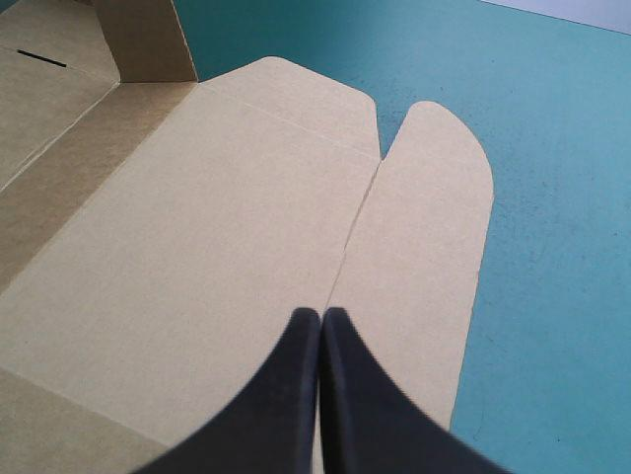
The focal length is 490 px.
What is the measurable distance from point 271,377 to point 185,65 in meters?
0.42

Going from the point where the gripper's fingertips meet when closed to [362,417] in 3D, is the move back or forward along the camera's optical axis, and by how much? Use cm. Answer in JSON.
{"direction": "back", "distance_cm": 4.8}

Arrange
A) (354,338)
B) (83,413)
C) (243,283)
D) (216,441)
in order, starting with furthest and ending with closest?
(243,283)
(83,413)
(354,338)
(216,441)

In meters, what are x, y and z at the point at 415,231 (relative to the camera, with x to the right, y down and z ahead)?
(0.082, 0.014, 0.391)

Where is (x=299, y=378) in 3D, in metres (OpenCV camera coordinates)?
(-0.003, 0.029, 0.086)

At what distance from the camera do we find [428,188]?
42.4 cm

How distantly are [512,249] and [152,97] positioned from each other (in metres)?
0.35

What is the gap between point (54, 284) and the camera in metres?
0.33

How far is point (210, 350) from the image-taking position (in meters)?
0.31

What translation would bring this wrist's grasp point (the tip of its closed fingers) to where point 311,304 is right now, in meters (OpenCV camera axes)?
(-0.003, 0.031, 0.216)

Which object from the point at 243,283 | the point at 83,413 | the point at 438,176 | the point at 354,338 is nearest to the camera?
the point at 354,338

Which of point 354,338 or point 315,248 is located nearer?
point 354,338

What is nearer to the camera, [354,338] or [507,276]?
[354,338]

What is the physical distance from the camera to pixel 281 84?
0.50m

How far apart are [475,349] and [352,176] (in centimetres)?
17.3

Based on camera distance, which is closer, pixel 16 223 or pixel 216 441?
pixel 216 441

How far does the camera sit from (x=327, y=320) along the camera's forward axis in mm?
110

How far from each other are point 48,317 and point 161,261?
0.08m

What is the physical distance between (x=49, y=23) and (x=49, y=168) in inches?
8.86

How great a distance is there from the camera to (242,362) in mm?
305

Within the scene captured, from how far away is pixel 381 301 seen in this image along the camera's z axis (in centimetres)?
34.8

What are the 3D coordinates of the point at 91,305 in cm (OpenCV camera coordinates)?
(-14.4, 5.9, 31.8)

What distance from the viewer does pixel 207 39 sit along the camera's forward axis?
54.3 cm

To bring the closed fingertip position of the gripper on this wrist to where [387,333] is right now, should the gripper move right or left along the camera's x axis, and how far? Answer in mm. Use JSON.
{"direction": "right", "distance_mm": 49}

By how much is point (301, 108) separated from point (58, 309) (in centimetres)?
27.6

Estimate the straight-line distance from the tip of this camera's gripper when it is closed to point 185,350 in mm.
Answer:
208

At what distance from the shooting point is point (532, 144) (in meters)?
0.47
